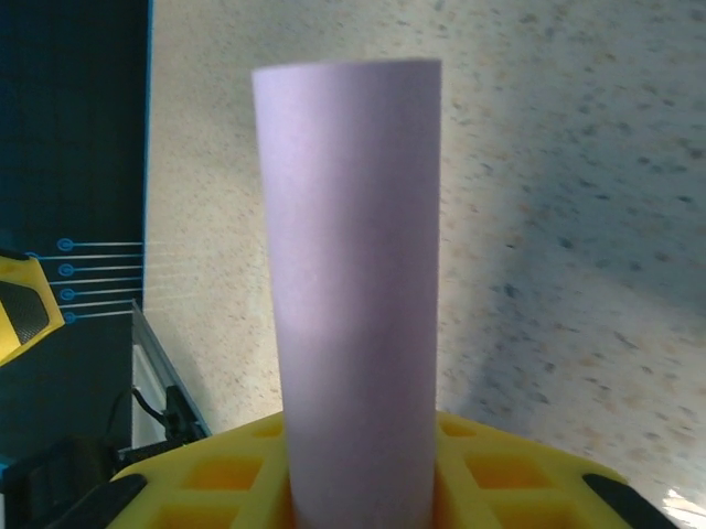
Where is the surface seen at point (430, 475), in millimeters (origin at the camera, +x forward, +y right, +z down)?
(65, 12, 31)

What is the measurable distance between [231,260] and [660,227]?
30.1 centimetres

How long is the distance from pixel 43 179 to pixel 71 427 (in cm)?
38.0

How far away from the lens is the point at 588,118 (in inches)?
5.18

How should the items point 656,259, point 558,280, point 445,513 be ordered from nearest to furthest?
point 445,513 < point 656,259 < point 558,280

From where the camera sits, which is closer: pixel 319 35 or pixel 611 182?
pixel 611 182

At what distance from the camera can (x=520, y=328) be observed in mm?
154

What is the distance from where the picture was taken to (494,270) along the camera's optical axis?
0.161m

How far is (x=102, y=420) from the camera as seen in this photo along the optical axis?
26.76 inches

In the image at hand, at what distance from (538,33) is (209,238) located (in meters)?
0.322

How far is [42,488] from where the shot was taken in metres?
0.341

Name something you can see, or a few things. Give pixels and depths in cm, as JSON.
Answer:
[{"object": "strip", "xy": [353, 274], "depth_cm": 5.1}]

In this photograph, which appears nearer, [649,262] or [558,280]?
[649,262]

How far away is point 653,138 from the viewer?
0.389ft

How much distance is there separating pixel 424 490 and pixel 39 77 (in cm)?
62.0

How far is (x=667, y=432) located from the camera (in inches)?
4.72

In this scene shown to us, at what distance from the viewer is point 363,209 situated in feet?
0.160

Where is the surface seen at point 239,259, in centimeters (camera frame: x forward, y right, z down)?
(34.0, -9.0, -0.7)
